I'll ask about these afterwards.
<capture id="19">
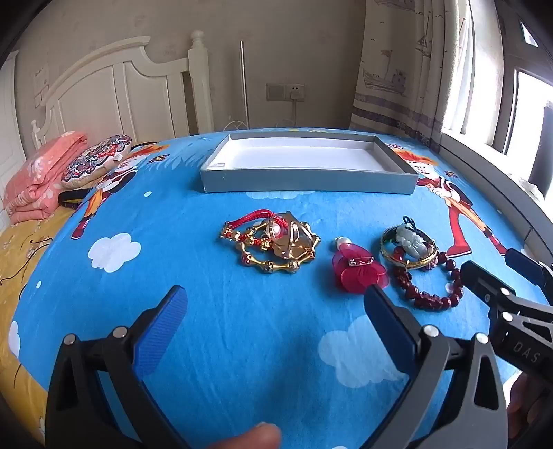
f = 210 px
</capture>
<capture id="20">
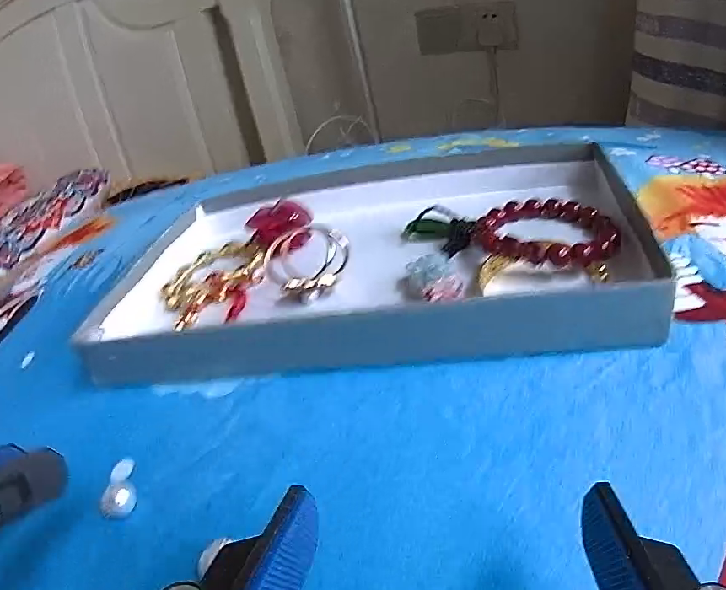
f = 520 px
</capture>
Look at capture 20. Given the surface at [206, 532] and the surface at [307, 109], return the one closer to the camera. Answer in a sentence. The surface at [206, 532] sits closer.
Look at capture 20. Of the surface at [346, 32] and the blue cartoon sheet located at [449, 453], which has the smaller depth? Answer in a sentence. I'd say the blue cartoon sheet located at [449, 453].
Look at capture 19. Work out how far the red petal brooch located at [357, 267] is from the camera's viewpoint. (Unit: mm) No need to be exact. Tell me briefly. 145mm from the camera.
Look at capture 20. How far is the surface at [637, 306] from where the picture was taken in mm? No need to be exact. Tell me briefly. 175mm.
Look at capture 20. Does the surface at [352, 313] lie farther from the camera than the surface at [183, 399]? No
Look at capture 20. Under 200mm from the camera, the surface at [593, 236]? No
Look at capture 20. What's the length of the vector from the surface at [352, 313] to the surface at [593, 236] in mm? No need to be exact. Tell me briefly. Approximately 144mm.
